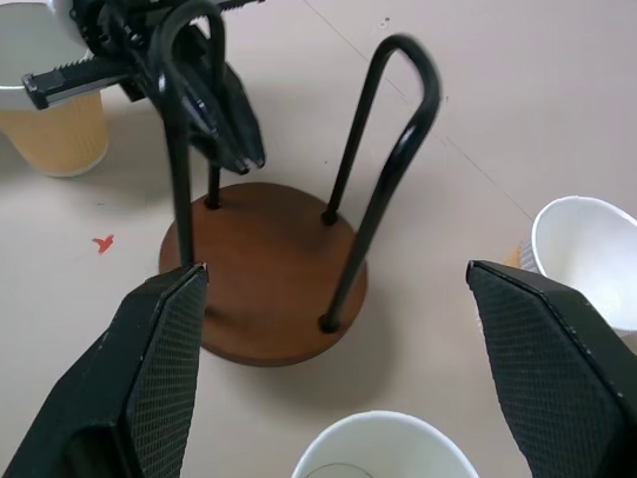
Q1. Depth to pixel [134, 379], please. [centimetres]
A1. 6.1 cm

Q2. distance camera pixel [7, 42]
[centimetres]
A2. 24.8 cm

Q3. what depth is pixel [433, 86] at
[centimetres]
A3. 15.8 cm

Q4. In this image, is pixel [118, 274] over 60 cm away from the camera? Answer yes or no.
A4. no

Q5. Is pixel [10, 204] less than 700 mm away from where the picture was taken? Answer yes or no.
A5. yes

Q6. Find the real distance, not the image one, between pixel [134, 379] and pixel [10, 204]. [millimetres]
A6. 279 mm

